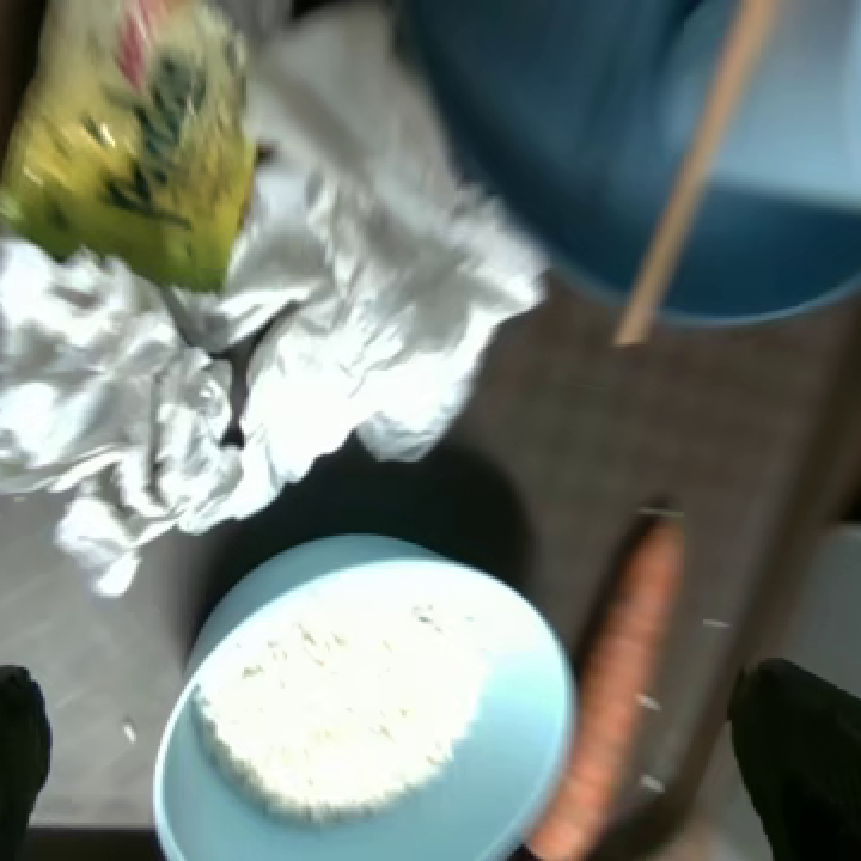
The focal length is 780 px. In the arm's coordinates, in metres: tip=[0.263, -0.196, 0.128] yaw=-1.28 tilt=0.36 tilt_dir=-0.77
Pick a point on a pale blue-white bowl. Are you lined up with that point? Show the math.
Pale blue-white bowl: pixel (460, 821)
Spot straight below the gripper: (230, 421)
Offset right in the picture ≈ 0.072 m
Offset up in the picture ≈ -0.152 m
Picture right, in the arm's axes = (cos(yaw), sin(yaw)) = (cos(-1.28), sin(-1.28)) = (0.287, -0.958)
Picture up, in the arm's axes = (-sin(yaw), cos(yaw)) = (0.958, 0.287)
Move = offset right * picture right + offset up * picture up = 0.072 * (0.287, -0.958) + (-0.152) * (0.958, 0.287) = (-0.125, -0.113) m
Target = tip + move = (0.263, -0.196) + (-0.125, -0.113) = (0.138, -0.309) m
Length of the move = sqrt((-0.125)^2 + (-0.113)^2) = 0.169 m
Lined up (within 0.02 m)? 0.169 >= 0.02, so no
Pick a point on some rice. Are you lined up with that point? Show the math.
Rice: pixel (338, 697)
Spot straight below the gripper: (230, 421)
Offset right in the picture ≈ 0.032 m
Offset up in the picture ≈ -0.099 m
Picture right, in the arm's axes = (cos(yaw), sin(yaw)) = (cos(-1.28), sin(-1.28)) = (0.287, -0.958)
Picture up, in the arm's axes = (-sin(yaw), cos(yaw)) = (0.958, 0.287)
Move = offset right * picture right + offset up * picture up = 0.032 * (0.287, -0.958) + (-0.099) * (0.958, 0.287) = (-0.086, -0.059) m
Target = tip + move = (0.263, -0.196) + (-0.086, -0.059) = (0.177, -0.255) m
Length of the move = sqrt((-0.086)^2 + (-0.059)^2) = 0.104 m
Lined up (within 0.02 m)? 0.104 >= 0.02, so no
